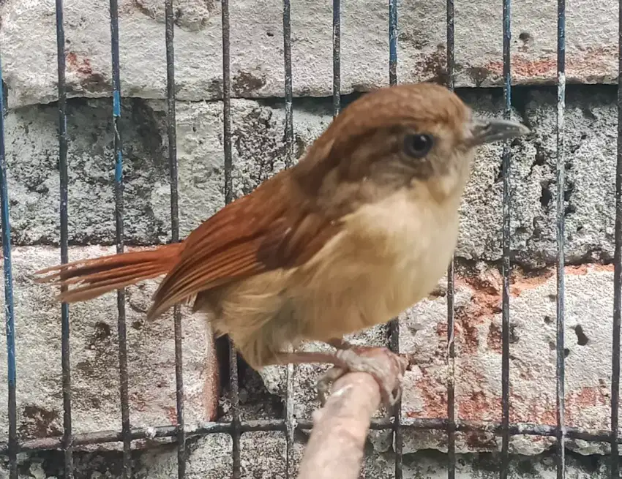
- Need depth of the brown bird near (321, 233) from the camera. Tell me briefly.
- Around 271 mm.
